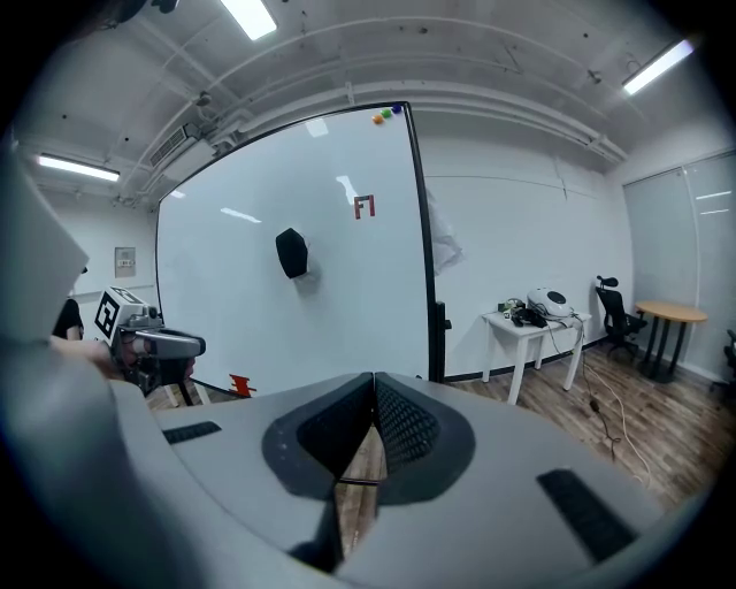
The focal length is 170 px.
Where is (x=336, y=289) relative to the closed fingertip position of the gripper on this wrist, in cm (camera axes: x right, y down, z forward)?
(-8.0, -5.8, 31.7)

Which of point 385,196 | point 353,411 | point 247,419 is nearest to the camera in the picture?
point 247,419

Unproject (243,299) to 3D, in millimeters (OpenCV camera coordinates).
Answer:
(-388, 26, 457)

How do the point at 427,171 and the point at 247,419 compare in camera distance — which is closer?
the point at 247,419

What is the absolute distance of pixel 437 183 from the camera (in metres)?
1.529

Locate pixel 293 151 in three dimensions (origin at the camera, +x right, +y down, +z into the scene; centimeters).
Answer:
(-22.3, -40.2, 39.5)

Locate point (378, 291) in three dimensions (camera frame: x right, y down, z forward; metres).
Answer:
(0.018, 0.001, 0.415)

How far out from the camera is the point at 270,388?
0.481 metres

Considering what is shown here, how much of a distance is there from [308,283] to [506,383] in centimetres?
224.7

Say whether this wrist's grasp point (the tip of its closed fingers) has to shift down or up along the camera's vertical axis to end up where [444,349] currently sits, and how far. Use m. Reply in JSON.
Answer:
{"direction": "down", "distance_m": 0.091}

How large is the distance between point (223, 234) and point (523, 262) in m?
2.386

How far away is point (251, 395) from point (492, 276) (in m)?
2.073

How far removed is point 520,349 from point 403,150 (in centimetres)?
150.9

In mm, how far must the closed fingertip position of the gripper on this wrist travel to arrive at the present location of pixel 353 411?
32

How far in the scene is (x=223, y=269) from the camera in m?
0.456

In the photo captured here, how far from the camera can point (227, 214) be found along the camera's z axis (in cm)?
43.6

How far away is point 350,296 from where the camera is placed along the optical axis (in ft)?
1.386

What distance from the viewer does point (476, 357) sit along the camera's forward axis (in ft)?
5.612

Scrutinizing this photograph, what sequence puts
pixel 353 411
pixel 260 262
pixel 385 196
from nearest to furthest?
pixel 353 411 → pixel 385 196 → pixel 260 262

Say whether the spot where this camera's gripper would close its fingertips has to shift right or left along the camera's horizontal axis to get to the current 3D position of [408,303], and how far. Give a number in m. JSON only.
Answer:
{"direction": "right", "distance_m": 0.097}

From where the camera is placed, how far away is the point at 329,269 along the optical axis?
42.0 cm

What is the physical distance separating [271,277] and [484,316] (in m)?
1.888

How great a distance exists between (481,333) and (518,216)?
1.335m

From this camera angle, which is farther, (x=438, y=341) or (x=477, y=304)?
(x=477, y=304)

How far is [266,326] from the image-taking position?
0.456 meters

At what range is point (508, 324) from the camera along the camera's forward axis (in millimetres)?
1218

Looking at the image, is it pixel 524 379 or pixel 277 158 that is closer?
pixel 277 158
